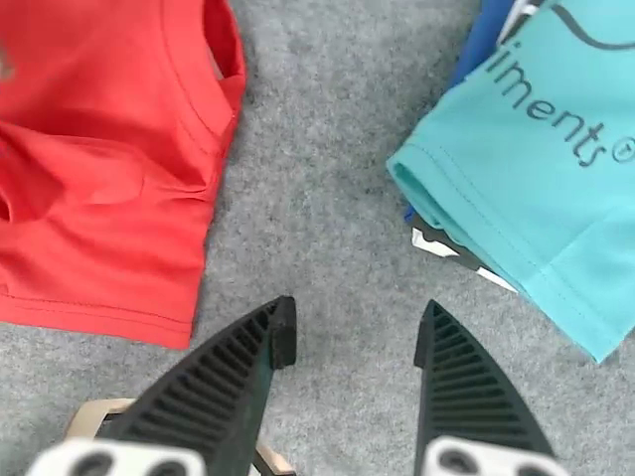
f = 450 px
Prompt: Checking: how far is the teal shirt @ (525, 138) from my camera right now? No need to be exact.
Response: about 201 mm

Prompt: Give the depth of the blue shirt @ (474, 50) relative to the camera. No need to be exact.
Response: about 229 mm

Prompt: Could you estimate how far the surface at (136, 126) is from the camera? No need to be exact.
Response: about 222 mm

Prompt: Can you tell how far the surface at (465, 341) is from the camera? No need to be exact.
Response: about 109 mm

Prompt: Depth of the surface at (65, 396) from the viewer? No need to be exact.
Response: about 261 mm

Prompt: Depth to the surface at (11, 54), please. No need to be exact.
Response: about 213 mm

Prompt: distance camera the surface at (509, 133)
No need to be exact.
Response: about 200 mm

